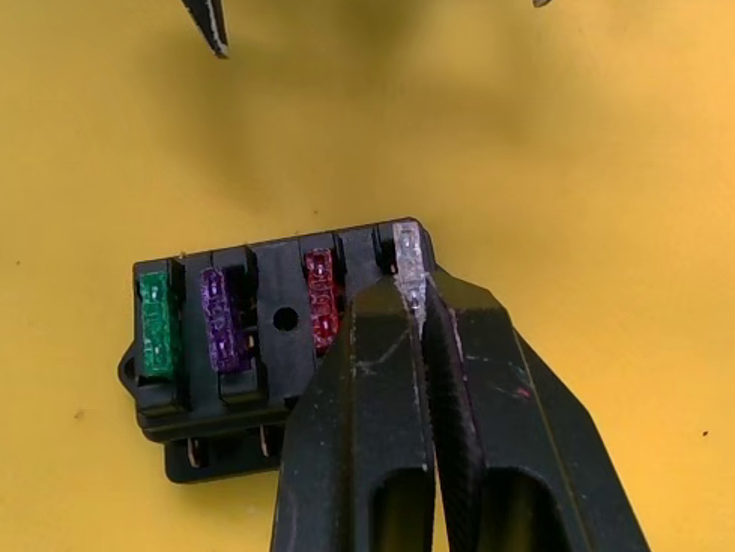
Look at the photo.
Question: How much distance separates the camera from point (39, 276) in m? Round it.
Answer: It's roughly 0.16 m from the lens.

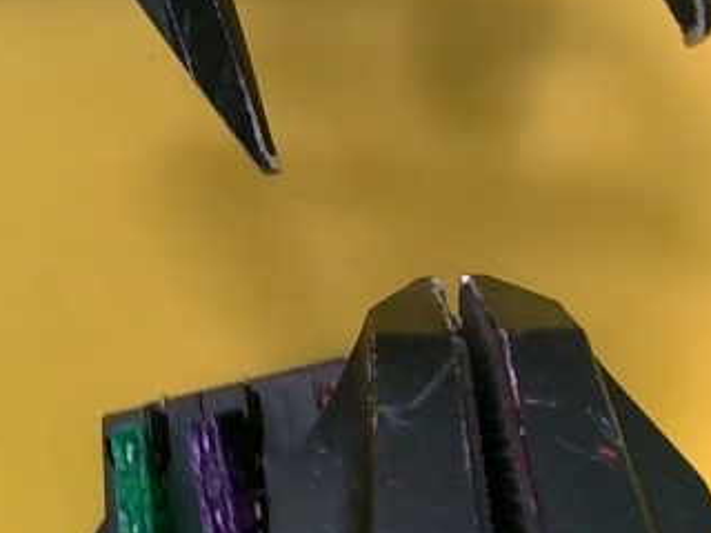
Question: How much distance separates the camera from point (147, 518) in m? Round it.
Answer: It's roughly 0.13 m from the lens.

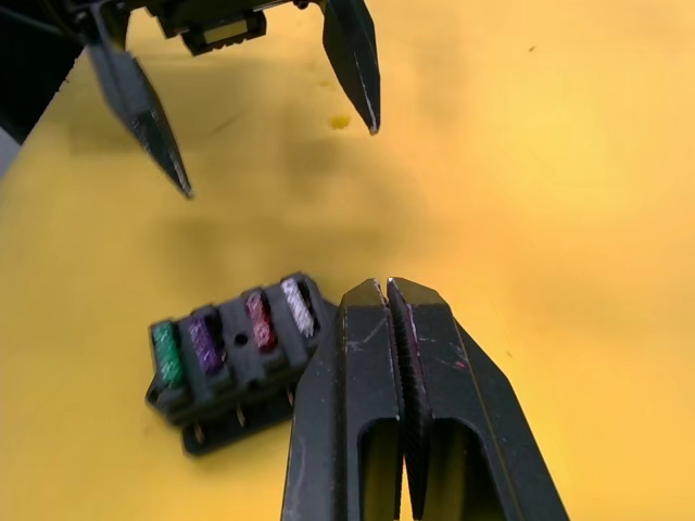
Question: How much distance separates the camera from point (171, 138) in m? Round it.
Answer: It's roughly 0.16 m from the lens.

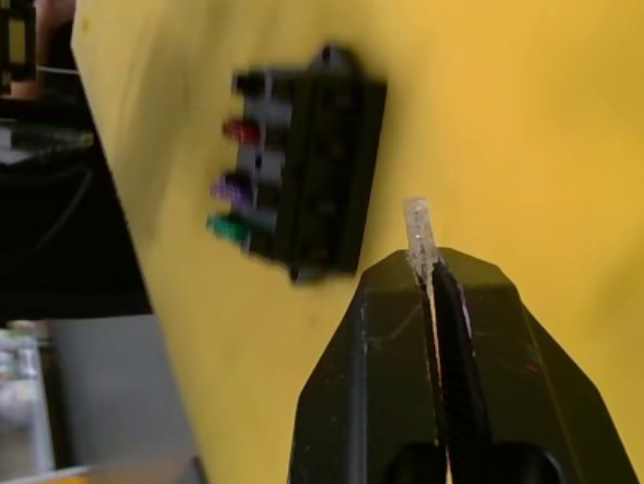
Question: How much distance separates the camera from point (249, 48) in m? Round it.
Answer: It's roughly 0.26 m from the lens.

